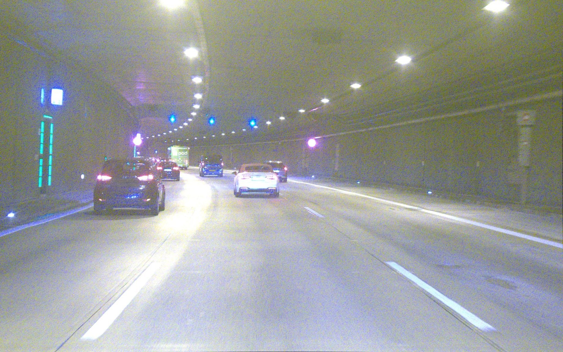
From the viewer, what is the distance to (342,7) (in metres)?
22.7

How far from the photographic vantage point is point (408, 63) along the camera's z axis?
34741 mm

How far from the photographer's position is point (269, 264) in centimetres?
1508

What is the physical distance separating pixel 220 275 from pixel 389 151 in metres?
48.7

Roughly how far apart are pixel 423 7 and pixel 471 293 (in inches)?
454

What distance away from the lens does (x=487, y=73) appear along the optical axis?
36323mm

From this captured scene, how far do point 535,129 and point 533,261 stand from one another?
1841cm

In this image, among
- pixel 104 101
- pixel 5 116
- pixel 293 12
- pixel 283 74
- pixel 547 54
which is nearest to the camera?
pixel 293 12

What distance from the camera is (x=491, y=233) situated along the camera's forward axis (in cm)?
2210

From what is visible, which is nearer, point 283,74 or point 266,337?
point 266,337

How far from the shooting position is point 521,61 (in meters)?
32.1

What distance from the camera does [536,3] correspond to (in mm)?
20812

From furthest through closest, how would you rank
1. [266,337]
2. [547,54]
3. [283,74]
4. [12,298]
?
[283,74], [547,54], [12,298], [266,337]

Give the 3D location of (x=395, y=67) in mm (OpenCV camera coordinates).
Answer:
(4159, -3748, 36191)

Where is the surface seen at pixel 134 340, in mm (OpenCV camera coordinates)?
(-1233, 1421, 8536)

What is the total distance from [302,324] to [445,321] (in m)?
1.41

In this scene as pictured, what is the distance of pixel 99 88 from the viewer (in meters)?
44.9

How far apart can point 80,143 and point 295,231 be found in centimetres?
1948

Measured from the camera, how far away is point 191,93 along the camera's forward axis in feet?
184

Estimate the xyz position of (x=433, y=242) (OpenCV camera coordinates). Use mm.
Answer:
(2986, 1341, 19490)

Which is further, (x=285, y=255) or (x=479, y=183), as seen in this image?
(x=479, y=183)

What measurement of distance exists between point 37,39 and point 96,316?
68.1ft

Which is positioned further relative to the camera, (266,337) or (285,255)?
(285,255)
